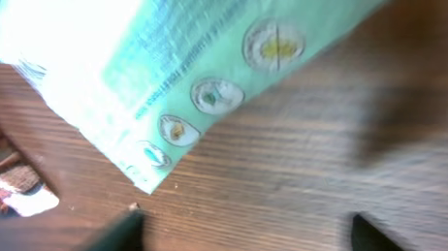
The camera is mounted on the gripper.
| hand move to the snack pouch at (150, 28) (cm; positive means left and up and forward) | [+2.5, +5.8, +0.4] |
